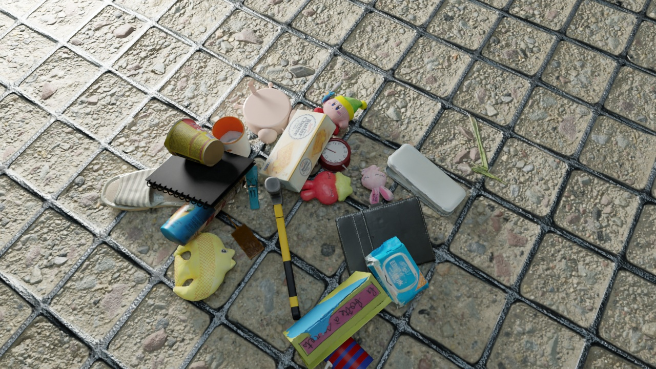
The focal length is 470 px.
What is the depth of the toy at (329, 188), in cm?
118.1
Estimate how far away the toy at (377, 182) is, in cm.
118.2
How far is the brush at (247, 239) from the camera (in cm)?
114.6
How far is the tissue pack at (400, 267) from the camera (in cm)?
105.8
